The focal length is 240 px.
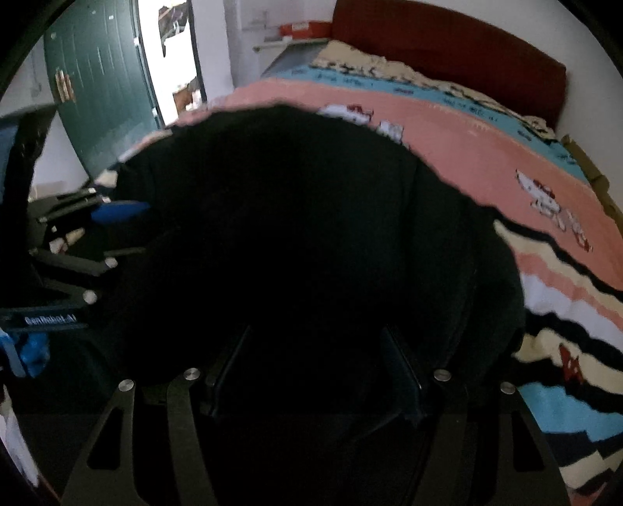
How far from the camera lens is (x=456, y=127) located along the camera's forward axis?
52.4 centimetres

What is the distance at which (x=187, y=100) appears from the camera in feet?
6.592

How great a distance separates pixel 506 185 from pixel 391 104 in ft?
1.360

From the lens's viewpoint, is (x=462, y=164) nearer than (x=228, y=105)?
Yes

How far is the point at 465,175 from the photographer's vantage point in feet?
1.227

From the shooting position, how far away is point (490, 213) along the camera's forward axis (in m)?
0.309

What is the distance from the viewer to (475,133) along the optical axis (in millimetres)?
517

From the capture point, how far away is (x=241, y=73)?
97.9 centimetres

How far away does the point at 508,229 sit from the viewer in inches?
11.48

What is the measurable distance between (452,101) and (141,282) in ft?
3.676

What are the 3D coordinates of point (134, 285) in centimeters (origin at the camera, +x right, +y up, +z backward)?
(-10.4, -1.1, -10.8)

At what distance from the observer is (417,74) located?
0.896 meters

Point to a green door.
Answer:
(97, 78)

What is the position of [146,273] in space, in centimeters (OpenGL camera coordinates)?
(-9.8, -0.4, -11.3)

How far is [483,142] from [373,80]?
59.9 centimetres

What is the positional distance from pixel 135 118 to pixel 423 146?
2.081 meters

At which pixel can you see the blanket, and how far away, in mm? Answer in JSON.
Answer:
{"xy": [487, 156], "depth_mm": 440}

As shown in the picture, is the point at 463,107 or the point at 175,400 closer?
the point at 175,400

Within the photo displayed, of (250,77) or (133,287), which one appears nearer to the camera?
(133,287)
